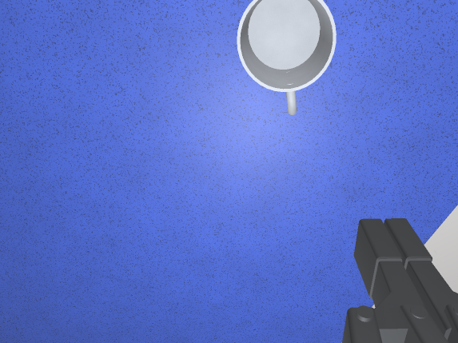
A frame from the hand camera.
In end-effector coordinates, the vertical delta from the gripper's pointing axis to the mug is 1.4 in up.
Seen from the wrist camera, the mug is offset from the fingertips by 0.5 in left.
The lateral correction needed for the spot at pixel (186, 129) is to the left.
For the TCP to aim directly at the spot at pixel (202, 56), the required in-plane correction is 4.6 in left and 0.8 in up.
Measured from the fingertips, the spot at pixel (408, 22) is 14.4 in away.
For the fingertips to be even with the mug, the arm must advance 13.4 in.
